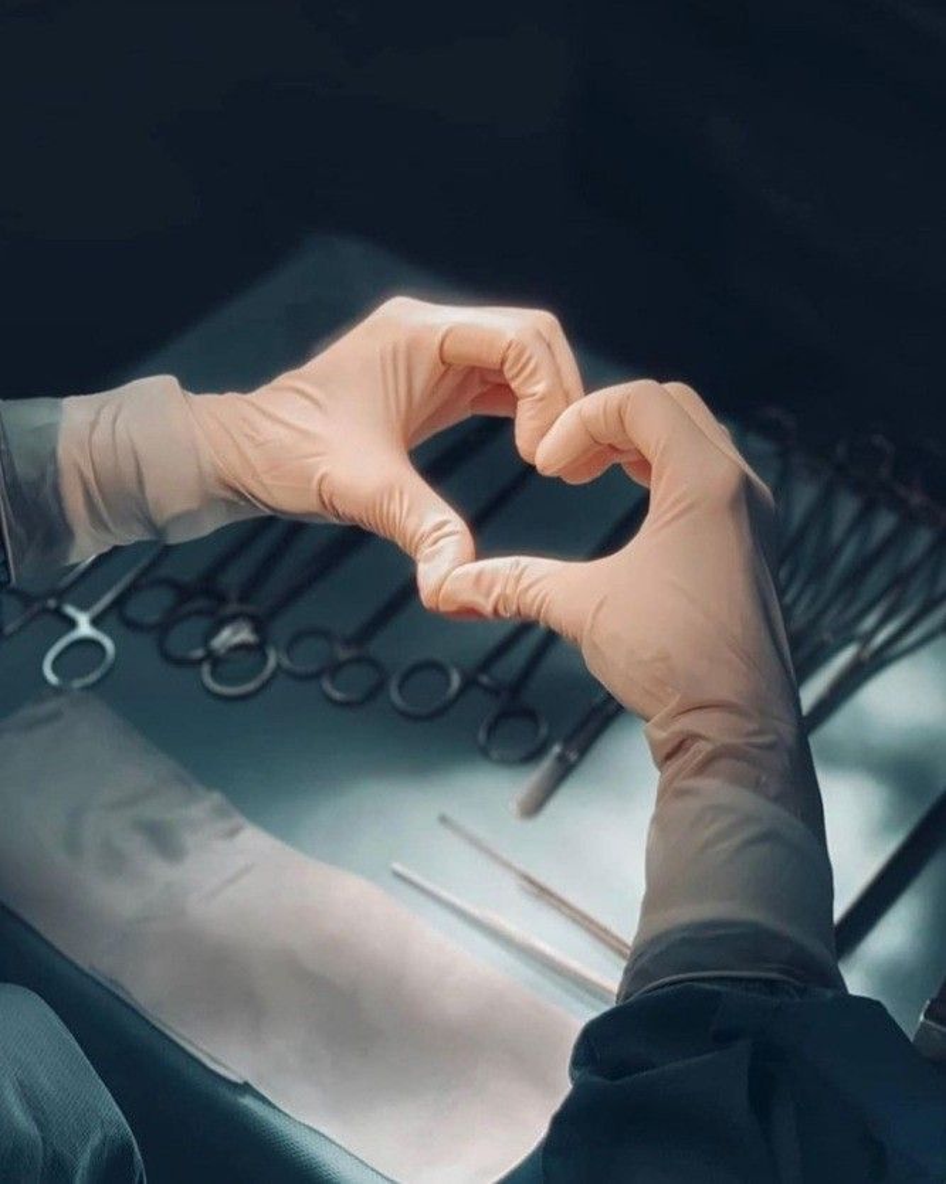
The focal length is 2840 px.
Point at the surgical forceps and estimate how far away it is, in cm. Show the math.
Location: (319, 565)
Edge pixels: (203, 684), (495, 420)
Apparent span = sqrt((495 - 203)**2 + (684 - 420)**2) = 394 px
Actual span ~ 17.1 cm
Distance from the camera = focal length * actual span / apparent span = 2840 * 17.1 / 394 = 123.3 cm
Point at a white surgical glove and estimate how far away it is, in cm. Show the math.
Location: (689, 684)
Edge pixels: (613, 390), (770, 973)
Apparent span = sqrt((770 - 613)**2 + (973 - 390)**2) = 604 px
Actual span ~ 21.3 cm
Distance from the camera = focal length * actual span / apparent span = 2840 * 21.3 / 604 = 100.2 cm
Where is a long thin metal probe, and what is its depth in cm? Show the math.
Location: (514, 937)
Edge pixels: (392, 867), (616, 997)
Apparent span = sqrt((616 - 392)**2 + (997 - 867)**2) = 259 px
Actual span ~ 10.3 cm
Distance from the camera = focal length * actual span / apparent span = 2840 * 10.3 / 259 = 112.9 cm
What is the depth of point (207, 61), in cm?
126.6
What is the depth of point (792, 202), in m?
1.244
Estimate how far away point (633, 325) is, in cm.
135.5
